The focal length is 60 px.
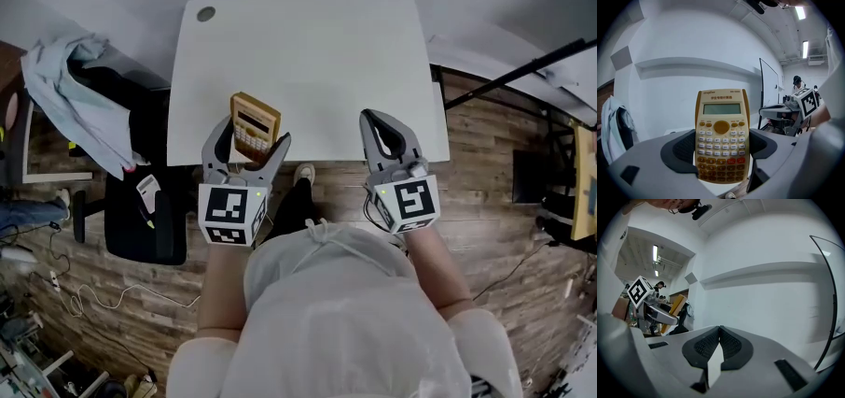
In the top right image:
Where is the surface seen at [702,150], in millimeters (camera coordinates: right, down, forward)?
(-30, 81, 73)

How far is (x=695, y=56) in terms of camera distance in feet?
1.585

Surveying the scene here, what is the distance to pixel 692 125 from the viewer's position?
0.661 meters

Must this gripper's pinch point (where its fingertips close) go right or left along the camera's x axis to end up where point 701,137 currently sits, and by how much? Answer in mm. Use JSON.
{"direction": "left", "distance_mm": 41}

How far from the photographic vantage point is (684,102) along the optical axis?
0.613m

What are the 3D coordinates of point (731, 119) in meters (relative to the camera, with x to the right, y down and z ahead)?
(0.018, 0.033, 0.092)

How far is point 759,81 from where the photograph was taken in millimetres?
1258

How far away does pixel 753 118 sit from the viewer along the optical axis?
3.972ft

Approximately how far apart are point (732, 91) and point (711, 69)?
748mm

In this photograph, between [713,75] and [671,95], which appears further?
[713,75]

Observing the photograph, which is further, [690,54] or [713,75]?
[713,75]

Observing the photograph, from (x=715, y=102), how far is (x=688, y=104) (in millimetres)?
653

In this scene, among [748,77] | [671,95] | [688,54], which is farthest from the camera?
[748,77]

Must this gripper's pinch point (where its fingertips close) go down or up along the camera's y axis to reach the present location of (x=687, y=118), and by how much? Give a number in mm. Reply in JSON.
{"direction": "down", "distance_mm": 173}

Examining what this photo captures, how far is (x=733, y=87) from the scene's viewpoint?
909 millimetres

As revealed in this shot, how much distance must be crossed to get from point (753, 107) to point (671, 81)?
4.792 ft

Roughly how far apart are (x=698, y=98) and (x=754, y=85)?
134.2cm

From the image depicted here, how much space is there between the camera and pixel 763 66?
0.800 metres

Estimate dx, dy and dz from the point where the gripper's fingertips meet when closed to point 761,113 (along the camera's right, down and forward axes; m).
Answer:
(0.135, -0.004, 0.072)

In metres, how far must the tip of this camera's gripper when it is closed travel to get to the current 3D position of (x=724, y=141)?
0.033

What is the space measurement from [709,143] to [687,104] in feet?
2.182

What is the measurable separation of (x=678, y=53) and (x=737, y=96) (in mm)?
694

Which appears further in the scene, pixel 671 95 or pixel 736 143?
pixel 671 95

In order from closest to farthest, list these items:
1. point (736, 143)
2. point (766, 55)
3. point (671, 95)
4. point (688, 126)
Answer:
point (736, 143)
point (671, 95)
point (688, 126)
point (766, 55)

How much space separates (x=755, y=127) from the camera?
1300 mm

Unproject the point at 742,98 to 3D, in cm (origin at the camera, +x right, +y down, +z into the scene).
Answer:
(3.9, -0.2, 10.0)

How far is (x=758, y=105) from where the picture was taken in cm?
126.6
